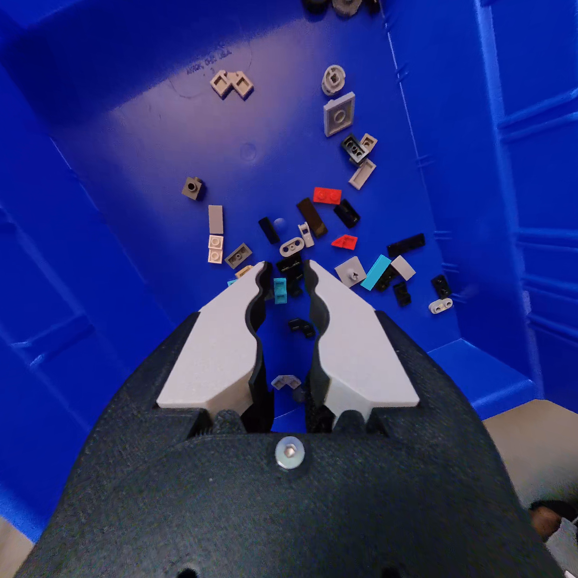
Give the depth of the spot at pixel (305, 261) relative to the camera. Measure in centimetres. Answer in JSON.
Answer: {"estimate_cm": 14.1}
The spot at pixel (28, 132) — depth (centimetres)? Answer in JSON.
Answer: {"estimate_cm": 11.5}
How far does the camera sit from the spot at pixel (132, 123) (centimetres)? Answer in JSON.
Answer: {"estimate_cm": 12.8}
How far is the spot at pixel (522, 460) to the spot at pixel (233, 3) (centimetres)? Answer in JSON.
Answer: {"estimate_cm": 41.5}
